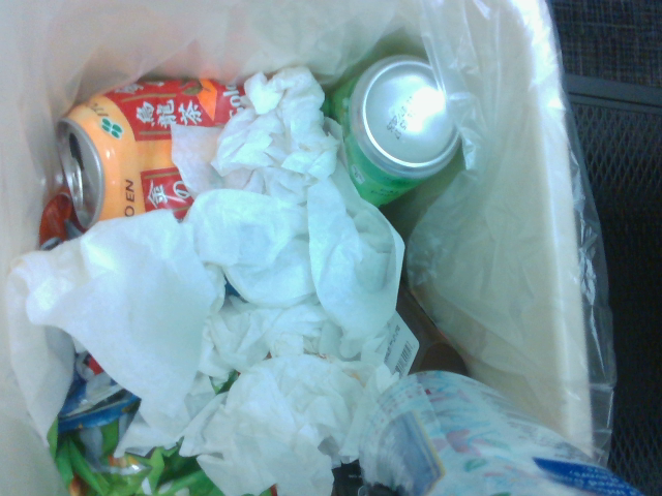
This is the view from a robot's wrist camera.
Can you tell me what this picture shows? It looks down into a pale, plastic-lined trash bin holding crumpled white paper, drink cans, wrappers and other rubbish, with a clear patterned object in the lower right corner.
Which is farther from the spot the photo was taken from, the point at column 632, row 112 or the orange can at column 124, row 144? The point at column 632, row 112
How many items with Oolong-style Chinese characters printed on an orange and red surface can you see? There is one.
